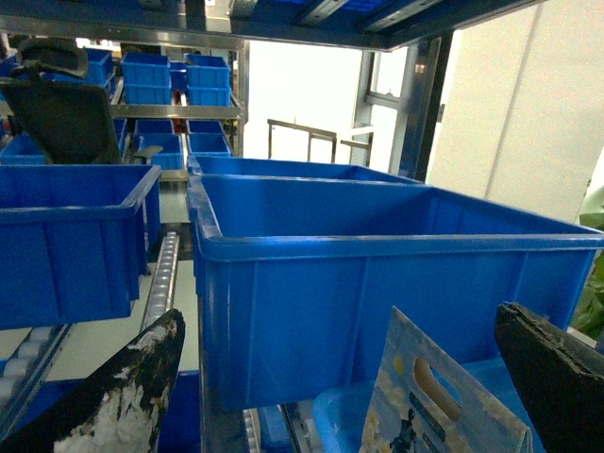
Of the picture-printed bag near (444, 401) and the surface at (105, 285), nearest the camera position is the picture-printed bag near (444, 401).
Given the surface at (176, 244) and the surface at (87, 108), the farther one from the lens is the surface at (87, 108).
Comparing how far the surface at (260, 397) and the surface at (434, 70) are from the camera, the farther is the surface at (434, 70).
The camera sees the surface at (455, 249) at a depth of 36.2cm.
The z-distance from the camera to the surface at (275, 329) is 33.2cm.
